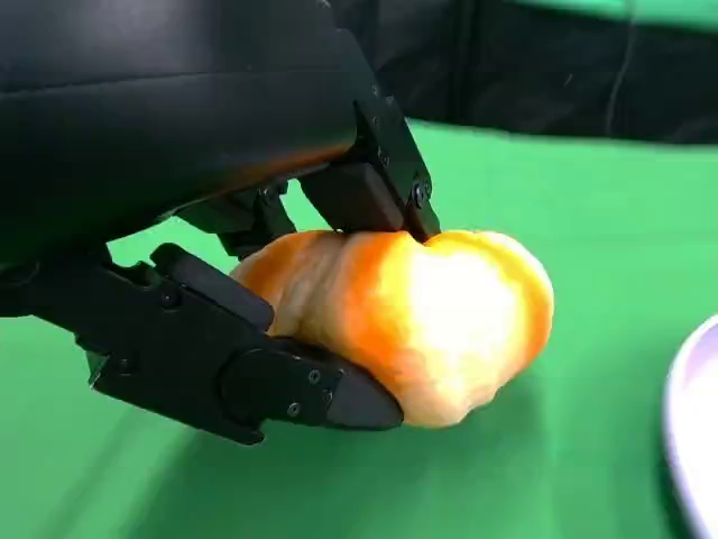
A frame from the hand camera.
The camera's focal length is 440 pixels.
<question>Distance from camera to the orange-and-white round bread roll at (x=421, y=320): does it exceed 2 inches? Write 1 for yes and 0 for no.</question>
<answer>1</answer>
<question>Point (x=568, y=359) and the orange-and-white round bread roll at (x=421, y=320): distance (inches)?</question>
<answer>4.9</answer>
<question>Out of point (x=568, y=359) and point (x=181, y=328), which one is the farther away?</question>
<answer>point (x=568, y=359)</answer>
<question>Which of point (x=553, y=113) and point (x=642, y=153) is the camera farther from?</question>
<answer>point (x=553, y=113)</answer>
